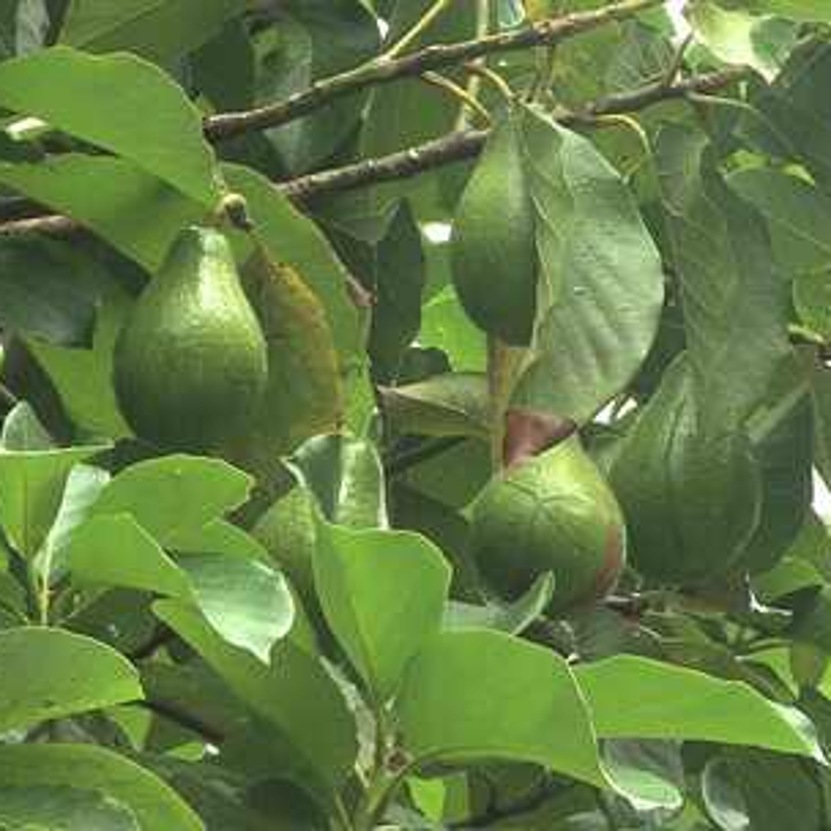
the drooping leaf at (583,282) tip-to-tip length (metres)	0.15
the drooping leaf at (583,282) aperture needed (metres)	0.06
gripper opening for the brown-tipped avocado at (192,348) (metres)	0.08
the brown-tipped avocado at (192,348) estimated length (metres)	0.11
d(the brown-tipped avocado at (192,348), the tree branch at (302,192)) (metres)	0.24
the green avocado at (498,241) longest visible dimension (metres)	0.11
